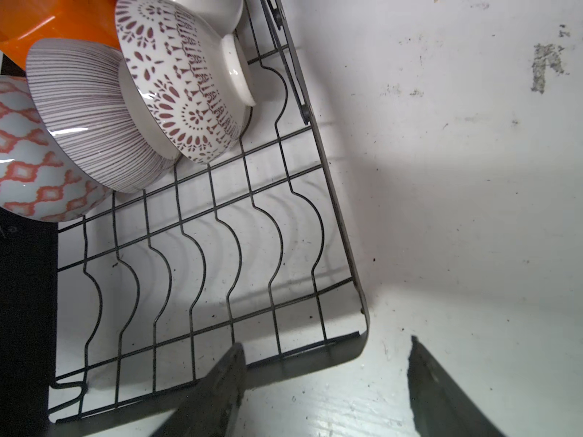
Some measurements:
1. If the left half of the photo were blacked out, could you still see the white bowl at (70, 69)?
no
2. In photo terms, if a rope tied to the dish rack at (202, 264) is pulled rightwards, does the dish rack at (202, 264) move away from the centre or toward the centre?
toward the centre
